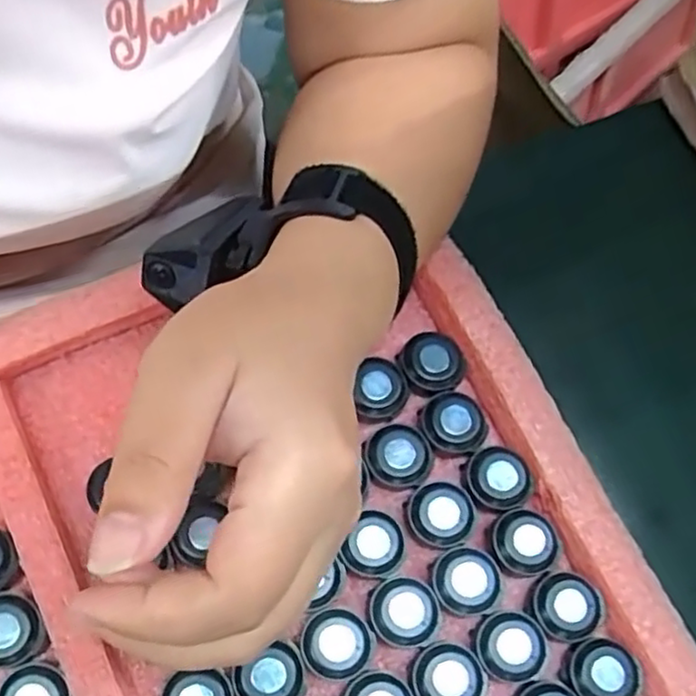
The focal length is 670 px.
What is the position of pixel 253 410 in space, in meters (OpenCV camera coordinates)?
(-0.024, 0.017, 0.161)

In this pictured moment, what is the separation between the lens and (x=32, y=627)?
0.800 feet

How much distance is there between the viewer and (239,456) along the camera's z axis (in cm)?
16.3

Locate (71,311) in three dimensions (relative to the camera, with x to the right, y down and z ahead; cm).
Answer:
(-12.6, -1.3, 29.8)

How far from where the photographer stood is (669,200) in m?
0.473

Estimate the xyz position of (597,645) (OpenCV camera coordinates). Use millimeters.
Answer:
(104, 128, 272)

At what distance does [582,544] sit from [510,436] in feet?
0.186

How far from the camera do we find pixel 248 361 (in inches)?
6.65

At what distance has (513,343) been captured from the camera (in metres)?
0.322

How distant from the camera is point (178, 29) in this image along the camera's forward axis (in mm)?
252

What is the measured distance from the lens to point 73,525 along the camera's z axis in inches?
10.73

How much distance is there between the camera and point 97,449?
287 millimetres

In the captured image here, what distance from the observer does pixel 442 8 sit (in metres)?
0.324
